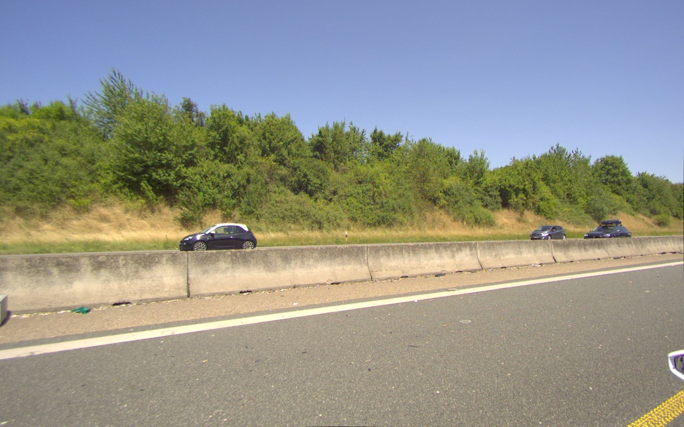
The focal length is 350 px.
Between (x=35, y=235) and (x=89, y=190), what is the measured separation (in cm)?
704

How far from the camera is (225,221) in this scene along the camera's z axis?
2753cm

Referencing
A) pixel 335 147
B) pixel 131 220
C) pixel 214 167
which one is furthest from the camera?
pixel 335 147

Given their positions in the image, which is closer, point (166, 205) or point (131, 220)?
point (131, 220)

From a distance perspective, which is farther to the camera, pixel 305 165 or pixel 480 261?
pixel 305 165

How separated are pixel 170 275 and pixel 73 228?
20876 mm

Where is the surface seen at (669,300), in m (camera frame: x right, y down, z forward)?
(6.00, 1.50, 6.47)

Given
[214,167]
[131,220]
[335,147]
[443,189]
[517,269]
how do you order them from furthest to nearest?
[443,189]
[335,147]
[214,167]
[131,220]
[517,269]

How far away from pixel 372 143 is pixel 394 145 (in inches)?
192

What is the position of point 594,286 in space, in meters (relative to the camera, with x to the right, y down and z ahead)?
(5.42, 1.48, 7.62)

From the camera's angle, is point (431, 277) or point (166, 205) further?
point (166, 205)

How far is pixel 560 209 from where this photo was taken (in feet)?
190

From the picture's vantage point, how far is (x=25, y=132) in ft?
79.2

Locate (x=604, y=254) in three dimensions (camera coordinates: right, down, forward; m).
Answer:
(10.67, 1.53, 14.41)

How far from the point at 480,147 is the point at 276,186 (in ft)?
107

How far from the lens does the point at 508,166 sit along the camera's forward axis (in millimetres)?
56719

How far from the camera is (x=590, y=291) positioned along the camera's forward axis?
7122 millimetres

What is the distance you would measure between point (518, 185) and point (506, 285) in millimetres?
50543

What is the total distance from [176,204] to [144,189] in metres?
2.78

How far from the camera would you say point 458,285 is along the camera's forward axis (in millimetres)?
7519

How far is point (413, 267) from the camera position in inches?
359

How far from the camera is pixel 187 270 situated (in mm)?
6360

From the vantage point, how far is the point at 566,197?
201 feet
